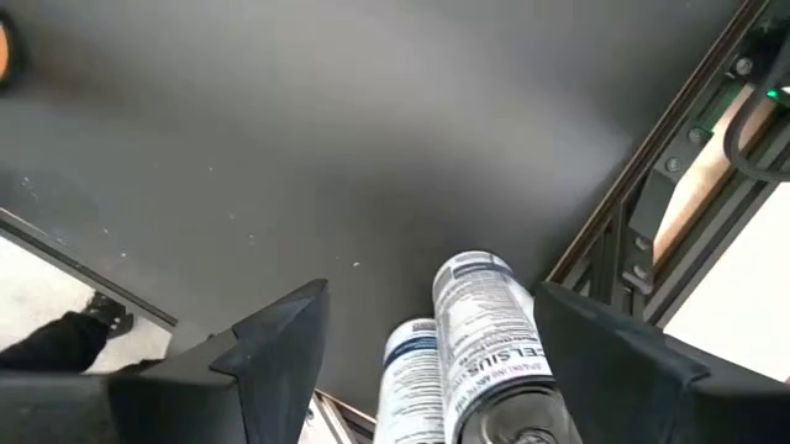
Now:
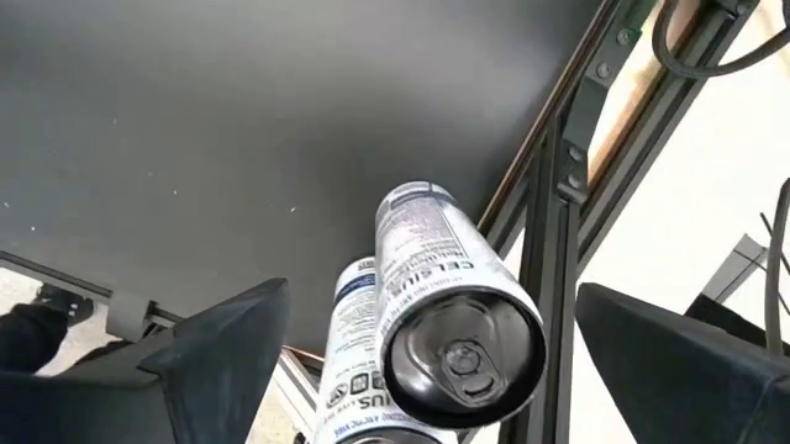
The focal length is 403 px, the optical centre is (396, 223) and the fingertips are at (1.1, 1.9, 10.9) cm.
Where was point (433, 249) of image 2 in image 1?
[507, 330]
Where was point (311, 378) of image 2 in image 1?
[351, 433]
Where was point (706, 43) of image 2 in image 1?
[778, 150]
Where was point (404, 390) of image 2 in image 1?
out of view
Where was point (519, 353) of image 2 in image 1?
out of view
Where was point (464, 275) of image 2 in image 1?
[542, 364]
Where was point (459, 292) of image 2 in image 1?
[538, 381]
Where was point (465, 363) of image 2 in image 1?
out of view
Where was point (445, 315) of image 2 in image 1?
[522, 401]
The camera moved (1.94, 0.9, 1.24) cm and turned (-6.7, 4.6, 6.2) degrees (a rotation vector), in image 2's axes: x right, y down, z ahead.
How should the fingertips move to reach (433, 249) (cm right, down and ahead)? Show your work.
In image 1: (507, 330)
Lens distortion: small
With the camera's turn undone = (507, 330) rotated by (6.7, -4.6, -6.2) degrees = (479, 269)
Disparity in x = 479 - 433 = 46 px
Pixels from centre = 479 - 396 = 83 px
Depth = (focal length × move right - pixels from centre × move ahead) / disparity = (403 × 1.94 - 83 × 1.24) / 46 = (781.82 - 102.92) / 46 = 678.9 / 46 = 14.8 cm
Right of the camera = (x - centre x) × depth / focal length = (433 - 396) × 14.8 / 403 = 1.4 cm
Down from the camera = (y - centre y) × depth / focal length = (249 - 223) × 14.8 / 403 = 1.0 cm
Offset = (right, down, depth) - fingertips = (1.4, 1.0, 14.8) - (1.1, 1.9, 10.9) = (0.3, -0.9, 3.9) cm
Between the fingers? no
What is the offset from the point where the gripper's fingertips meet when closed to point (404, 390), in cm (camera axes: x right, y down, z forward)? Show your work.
In image 1: out of view, so can't triangulate
Estimated depth ≈ 12.9 cm
Right of the camera = (x - centre x) × depth / focal length = (404 - 396) × 12.9 / 403 = 0.3 cm
Down from the camera = (y - centre y) × depth / focal length = (390 - 223) × 12.9 / 403 = 5.3 cm
Offset = (right, down, depth) - fingertips = (0.3, 5.3, 12.9) - (1.1, 1.9, 10.9) = (-0.8, 3.4, 2.0) cm
Between the fingers? no
